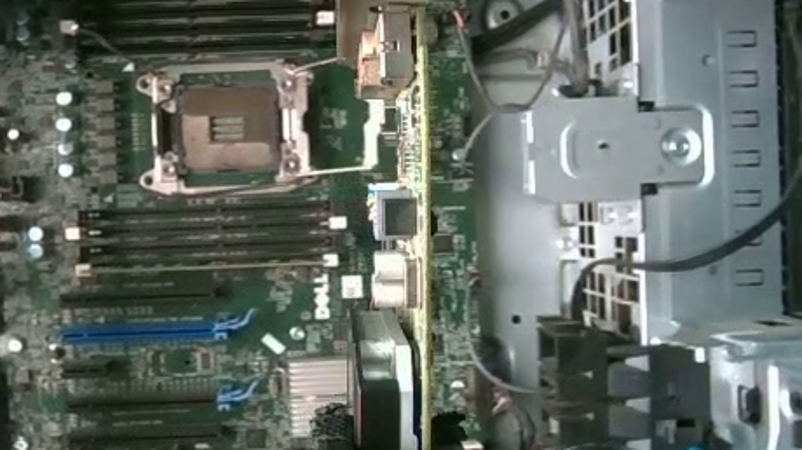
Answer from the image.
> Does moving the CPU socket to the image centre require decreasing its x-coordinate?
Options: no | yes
no
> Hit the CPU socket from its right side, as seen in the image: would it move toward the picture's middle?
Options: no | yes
no
